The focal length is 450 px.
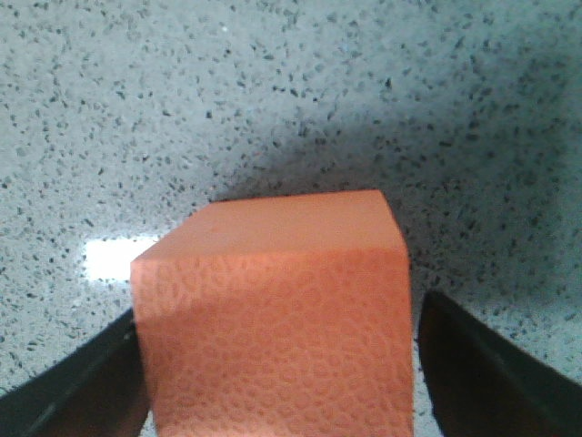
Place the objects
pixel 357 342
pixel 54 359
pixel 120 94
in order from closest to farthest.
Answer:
1. pixel 357 342
2. pixel 120 94
3. pixel 54 359

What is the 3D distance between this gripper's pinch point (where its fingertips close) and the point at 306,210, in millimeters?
34

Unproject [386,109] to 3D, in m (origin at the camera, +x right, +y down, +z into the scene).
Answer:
(0.032, -0.032, 0.146)

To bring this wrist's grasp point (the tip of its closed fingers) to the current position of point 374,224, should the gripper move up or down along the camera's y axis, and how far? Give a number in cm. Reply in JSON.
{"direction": "up", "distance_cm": 2.8}

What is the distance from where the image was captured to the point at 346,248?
0.307 feet

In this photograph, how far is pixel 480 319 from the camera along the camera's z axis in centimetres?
15.6

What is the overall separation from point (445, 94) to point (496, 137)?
0.070 ft

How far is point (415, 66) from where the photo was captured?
14.3cm

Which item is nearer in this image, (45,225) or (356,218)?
(356,218)

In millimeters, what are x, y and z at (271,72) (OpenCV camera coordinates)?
(-5, -45, 147)

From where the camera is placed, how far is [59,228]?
0.165 metres

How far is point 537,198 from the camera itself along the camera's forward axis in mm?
147

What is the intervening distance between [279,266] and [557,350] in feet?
0.388

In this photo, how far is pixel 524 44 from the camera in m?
0.139

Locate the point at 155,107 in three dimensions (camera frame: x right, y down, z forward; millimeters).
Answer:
(-45, -34, 153)

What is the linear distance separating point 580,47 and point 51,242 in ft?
0.620

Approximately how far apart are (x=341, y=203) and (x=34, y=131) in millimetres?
111

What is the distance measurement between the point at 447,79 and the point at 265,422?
11.3 centimetres

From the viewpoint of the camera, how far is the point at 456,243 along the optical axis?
0.499 ft

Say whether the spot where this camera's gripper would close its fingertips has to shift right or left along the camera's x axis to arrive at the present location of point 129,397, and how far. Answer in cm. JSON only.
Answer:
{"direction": "left", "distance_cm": 3.6}

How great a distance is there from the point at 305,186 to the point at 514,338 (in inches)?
3.52

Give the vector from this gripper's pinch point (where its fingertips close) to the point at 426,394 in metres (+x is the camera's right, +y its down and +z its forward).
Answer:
(0.047, 0.036, 0.047)

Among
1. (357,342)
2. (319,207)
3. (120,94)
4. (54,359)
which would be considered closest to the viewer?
(357,342)

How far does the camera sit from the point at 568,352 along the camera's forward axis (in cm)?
15.5

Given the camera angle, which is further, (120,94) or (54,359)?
(54,359)

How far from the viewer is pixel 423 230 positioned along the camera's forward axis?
15.2 centimetres

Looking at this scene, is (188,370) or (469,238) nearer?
(188,370)
